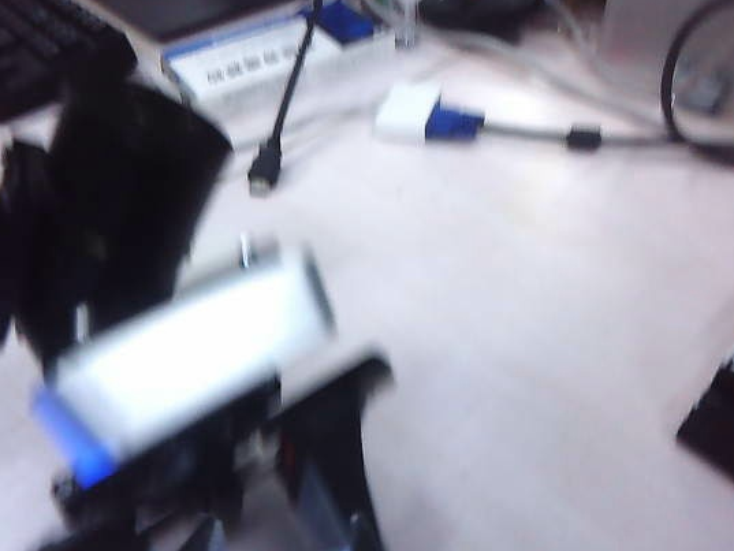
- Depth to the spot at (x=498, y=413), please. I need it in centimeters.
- 30.5 cm
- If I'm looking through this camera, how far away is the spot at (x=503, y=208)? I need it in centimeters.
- 41.6 cm
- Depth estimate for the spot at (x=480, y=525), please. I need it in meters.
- 0.267 m
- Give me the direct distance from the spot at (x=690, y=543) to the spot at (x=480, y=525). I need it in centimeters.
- 8.5 cm
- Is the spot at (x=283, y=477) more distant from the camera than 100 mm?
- yes
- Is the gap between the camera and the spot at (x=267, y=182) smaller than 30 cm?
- no
